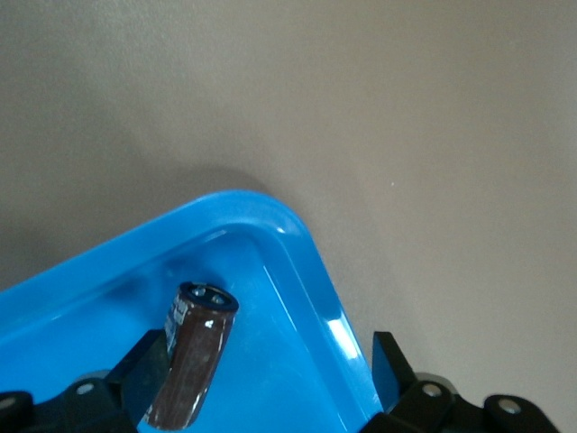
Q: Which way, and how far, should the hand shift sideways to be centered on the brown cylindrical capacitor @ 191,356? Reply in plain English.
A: The horizontal offset in the image from the tool tip to the brown cylindrical capacitor @ 191,356 is 1.3 in to the left.
